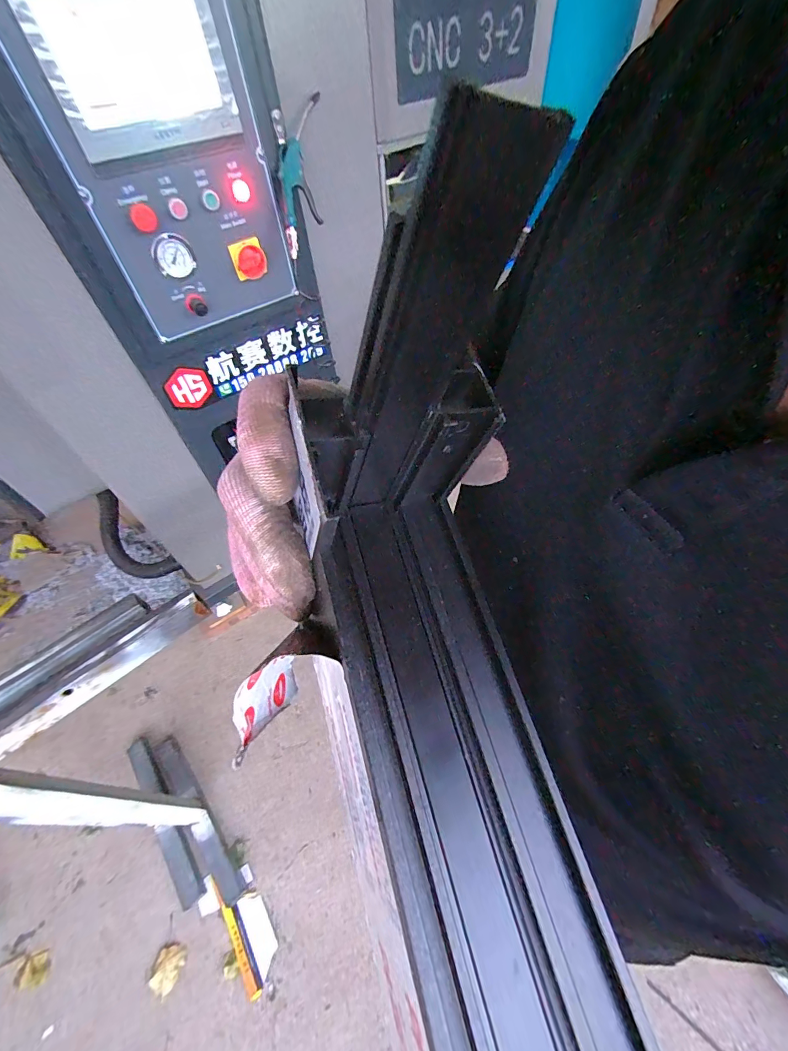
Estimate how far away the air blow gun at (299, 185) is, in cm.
82.2
